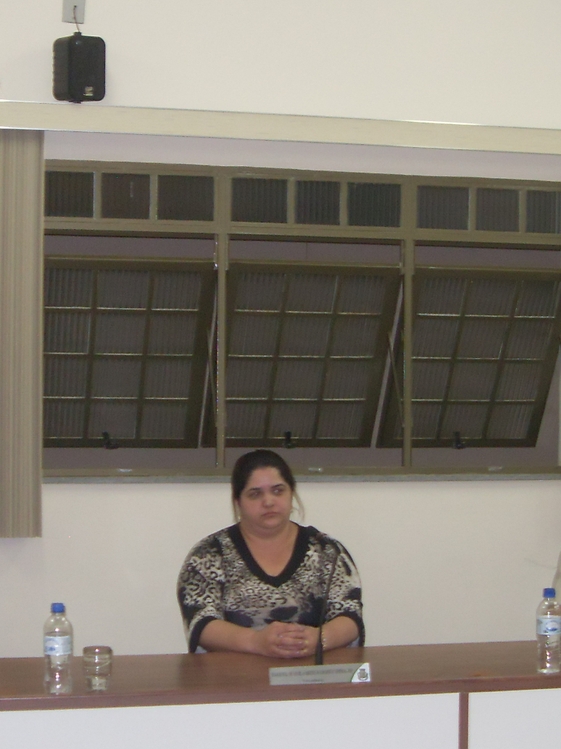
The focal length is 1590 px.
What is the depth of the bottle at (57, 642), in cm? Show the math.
Opposite edges: (58, 602), (57, 694)
Real span ≈ 20.8 cm
Span in the image = √((58 - 57)² + (694 - 602)²) = 92 px
Distance from the camera = focal length × real span / span in the image = 1590 × 20.8 / 92 = 359.5 cm
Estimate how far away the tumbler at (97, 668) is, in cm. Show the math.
Opposite edges: (97, 645), (97, 691)
Real span ≈ 10.7 cm
Span in the image = 691 - 645 = 46 px
Distance from the camera = focal length × real span / span in the image = 1590 × 10.7 / 46 = 369.8 cm
